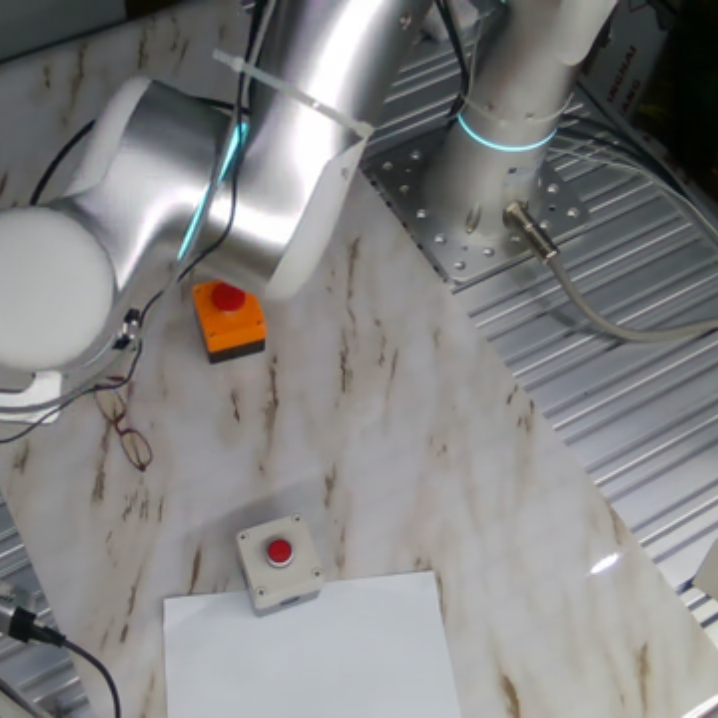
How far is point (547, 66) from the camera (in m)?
0.97
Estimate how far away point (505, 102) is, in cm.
102.6
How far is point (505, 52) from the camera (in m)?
0.98
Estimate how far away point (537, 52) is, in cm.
95.8
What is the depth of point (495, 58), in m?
1.00
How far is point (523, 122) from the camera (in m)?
1.05
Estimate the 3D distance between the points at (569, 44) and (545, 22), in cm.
4.0
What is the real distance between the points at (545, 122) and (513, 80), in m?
0.08
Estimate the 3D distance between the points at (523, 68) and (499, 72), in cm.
2.9
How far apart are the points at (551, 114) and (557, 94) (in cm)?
3.3
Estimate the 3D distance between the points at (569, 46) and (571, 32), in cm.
2.8
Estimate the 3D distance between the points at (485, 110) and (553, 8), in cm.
16.7
